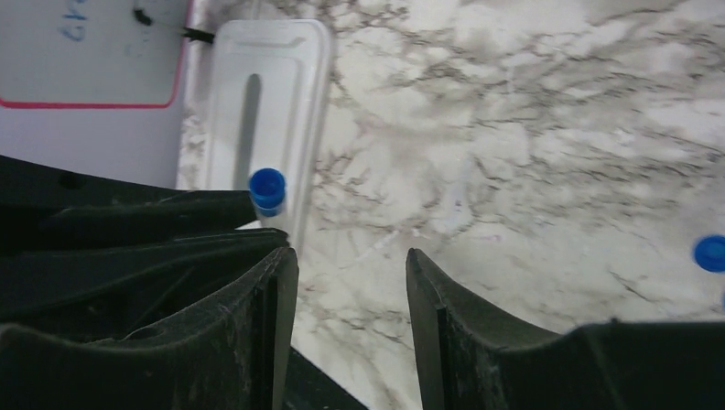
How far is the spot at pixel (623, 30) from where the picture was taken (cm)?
22.7cm
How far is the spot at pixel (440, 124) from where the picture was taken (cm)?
31.2cm
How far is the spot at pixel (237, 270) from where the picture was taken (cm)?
16.7cm
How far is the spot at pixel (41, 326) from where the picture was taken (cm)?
13.9cm
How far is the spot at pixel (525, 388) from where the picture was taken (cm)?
4.6cm
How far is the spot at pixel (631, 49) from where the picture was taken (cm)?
22.4cm
